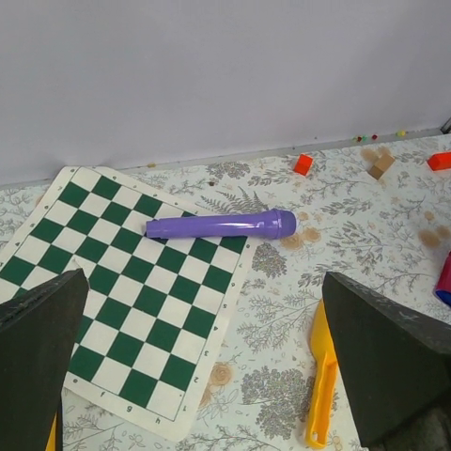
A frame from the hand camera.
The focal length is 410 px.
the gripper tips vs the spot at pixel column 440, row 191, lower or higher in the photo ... Lower.
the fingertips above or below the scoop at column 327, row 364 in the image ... Above.
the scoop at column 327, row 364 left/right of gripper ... Right.
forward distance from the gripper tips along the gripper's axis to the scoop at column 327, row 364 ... 0.127 m.
